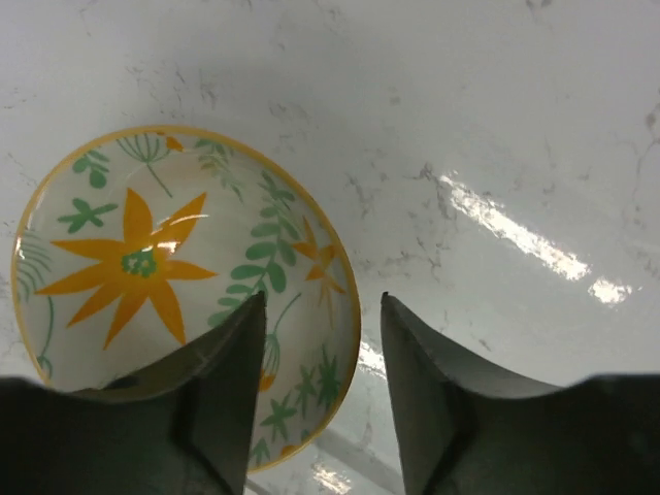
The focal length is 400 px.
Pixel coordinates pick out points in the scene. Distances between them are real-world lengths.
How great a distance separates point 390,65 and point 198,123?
3.23 inches

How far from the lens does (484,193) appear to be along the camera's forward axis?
0.16 meters

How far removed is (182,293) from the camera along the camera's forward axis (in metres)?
0.18

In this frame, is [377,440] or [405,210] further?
[377,440]

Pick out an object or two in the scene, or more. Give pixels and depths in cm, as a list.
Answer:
- flowered bowl [154, 268]: 17.2 cm

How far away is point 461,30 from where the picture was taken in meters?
0.15

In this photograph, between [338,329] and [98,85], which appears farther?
[98,85]

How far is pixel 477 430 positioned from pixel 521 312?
0.419 ft

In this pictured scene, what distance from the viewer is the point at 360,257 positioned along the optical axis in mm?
172

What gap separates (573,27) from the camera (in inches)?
5.51

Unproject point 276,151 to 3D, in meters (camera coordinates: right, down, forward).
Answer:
(-0.021, -0.040, 0.167)

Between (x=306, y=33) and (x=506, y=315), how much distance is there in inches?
5.46

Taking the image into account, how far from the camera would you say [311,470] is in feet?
0.66

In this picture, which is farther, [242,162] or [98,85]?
[98,85]

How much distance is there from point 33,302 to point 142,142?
0.243 feet

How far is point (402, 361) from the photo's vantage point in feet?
0.34

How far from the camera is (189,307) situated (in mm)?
177

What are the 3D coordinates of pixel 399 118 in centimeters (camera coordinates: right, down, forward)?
(2.8, -5.1, 15.6)
